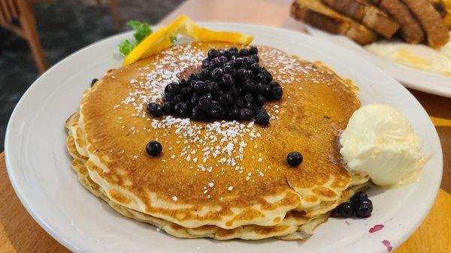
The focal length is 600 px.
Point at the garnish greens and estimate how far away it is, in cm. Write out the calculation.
Location: (137, 34)
Edge pixels: (122, 53), (145, 23)
Apparent size = √((145 − 122)² + (53 − 23)²) = 38 px
True size ≈ 3.1 cm
Depth = focal length × true size ÷ apparent size = 600 × 3.1 ÷ 38 = 48.9 cm
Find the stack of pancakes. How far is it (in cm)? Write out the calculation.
Location: (216, 151)
Edge pixels: (68, 142), (365, 178)
Apparent size = √((365 − 68)² + (178 − 142)²) = 299 px
True size ≈ 18.5 cm
Depth = focal length × true size ÷ apparent size = 600 × 18.5 ÷ 299 = 37.1 cm
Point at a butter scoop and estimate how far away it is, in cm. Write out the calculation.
Location: (382, 146)
Edge pixels: (350, 118), (416, 176)
Apparent size = √((416 − 350)² + (176 − 118)²) = 88 px
True size ≈ 5.3 cm
Depth = focal length × true size ÷ apparent size = 600 × 5.3 ÷ 88 = 36.1 cm
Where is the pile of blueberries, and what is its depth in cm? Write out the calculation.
Location: (222, 88)
Edge pixels: (147, 106), (272, 78)
Apparent size = √((272 − 147)² + (106 − 78)²) = 128 px
True size ≈ 8.5 cm
Depth = focal length × true size ÷ apparent size = 600 × 8.5 ÷ 128 = 39.8 cm
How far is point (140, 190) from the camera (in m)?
0.352
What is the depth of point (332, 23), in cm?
55.6
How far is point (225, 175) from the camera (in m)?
0.358
